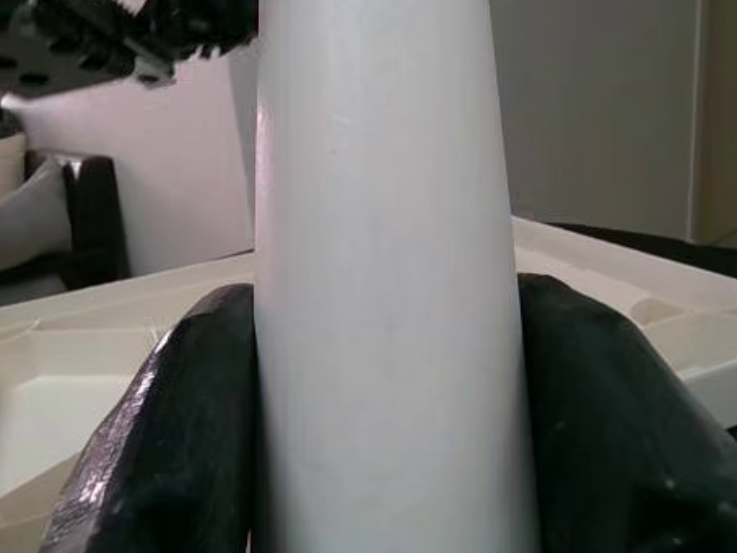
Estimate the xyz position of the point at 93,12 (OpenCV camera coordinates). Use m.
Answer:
(-0.052, -0.050, 0.119)

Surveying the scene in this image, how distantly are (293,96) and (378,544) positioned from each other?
5.1 centimetres

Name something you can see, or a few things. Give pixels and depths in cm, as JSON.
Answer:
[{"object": "white table leg", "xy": [375, 249], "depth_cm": 7.4}]

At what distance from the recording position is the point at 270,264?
0.079m

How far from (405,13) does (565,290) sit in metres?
0.039

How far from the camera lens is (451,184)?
0.077 m

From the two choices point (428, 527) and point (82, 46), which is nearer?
point (428, 527)

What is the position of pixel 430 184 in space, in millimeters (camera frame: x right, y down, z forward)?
(7, -11, 76)

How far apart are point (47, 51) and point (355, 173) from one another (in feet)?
0.234

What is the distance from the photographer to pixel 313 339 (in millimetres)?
73

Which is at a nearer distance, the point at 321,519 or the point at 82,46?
the point at 321,519

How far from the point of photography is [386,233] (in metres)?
0.074

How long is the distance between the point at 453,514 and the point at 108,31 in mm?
108

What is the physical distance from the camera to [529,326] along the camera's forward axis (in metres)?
0.081

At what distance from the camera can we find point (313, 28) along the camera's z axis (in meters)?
0.077

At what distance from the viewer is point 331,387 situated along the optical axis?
0.071 meters

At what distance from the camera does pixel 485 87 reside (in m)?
0.083

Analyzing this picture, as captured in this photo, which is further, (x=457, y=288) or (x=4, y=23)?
(x=4, y=23)
